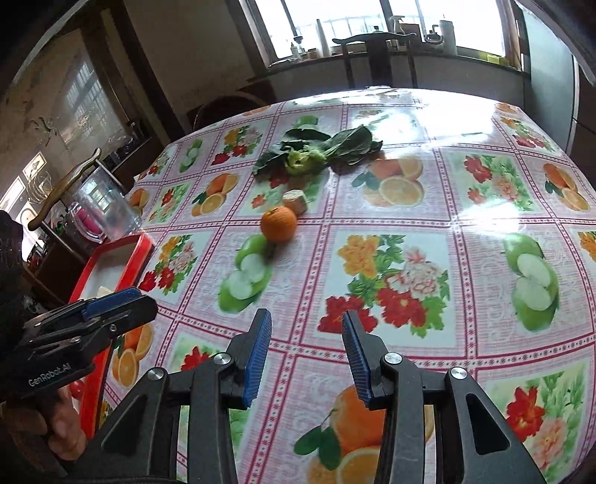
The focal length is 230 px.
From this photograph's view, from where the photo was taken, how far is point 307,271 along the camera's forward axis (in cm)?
19.0

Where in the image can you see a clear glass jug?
[106,210]

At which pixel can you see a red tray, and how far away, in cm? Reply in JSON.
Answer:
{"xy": [134, 261], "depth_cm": 24.2}

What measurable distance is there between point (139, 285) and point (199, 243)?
0.109 meters

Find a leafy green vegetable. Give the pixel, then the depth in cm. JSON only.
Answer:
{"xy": [317, 153], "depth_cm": 25.2}

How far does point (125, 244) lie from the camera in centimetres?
29.3

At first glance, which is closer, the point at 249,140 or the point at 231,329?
the point at 231,329

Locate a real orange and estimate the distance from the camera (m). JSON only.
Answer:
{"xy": [278, 224], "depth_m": 0.201}

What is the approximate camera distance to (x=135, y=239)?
0.913 ft

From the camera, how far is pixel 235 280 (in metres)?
0.205

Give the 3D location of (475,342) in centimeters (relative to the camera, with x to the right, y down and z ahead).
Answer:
(11.4, 5.7, 11.3)

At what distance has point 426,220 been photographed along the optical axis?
0.606 ft

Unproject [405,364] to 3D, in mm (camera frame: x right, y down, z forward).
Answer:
(38, 41, 73)

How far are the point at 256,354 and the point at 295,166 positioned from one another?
0.228 m

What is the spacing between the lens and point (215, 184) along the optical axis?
33.2 centimetres

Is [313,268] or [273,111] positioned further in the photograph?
[273,111]

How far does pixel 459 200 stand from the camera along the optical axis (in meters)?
0.182

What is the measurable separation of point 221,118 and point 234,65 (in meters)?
0.442

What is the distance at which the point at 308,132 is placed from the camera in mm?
291

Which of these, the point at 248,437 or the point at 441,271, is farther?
the point at 441,271

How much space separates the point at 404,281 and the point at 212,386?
0.476ft

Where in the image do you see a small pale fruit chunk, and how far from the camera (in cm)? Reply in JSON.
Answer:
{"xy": [295, 201], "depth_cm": 22.4}
